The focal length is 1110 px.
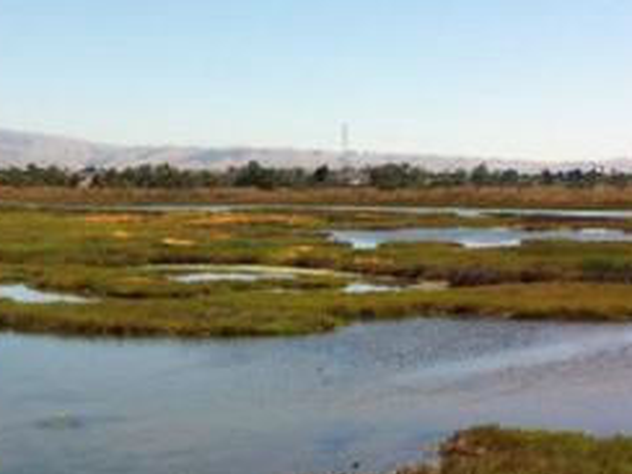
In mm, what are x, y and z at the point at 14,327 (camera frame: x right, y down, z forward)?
(-10243, 3103, 37476)

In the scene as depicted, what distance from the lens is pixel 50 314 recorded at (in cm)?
3853

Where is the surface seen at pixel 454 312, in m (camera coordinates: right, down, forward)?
(5.36, 2.93, 42.65)

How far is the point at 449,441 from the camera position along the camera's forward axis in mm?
21506

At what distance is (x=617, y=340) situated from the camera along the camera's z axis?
3658 cm

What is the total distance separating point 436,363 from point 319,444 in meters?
10.3

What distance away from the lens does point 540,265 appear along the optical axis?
55643mm

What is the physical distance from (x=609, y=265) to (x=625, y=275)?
2.37 metres

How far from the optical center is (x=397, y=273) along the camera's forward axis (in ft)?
183

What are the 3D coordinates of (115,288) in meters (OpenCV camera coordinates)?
(-8.39, 2.20, 46.22)

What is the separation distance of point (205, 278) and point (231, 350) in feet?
60.2

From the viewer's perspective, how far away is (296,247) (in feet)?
217

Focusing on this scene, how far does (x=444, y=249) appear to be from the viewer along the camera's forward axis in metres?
63.8

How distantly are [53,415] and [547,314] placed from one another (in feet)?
75.1

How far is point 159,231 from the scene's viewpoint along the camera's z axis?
256 ft

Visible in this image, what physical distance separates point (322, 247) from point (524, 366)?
3596cm

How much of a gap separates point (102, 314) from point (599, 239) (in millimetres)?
45878

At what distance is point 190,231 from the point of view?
7904 centimetres
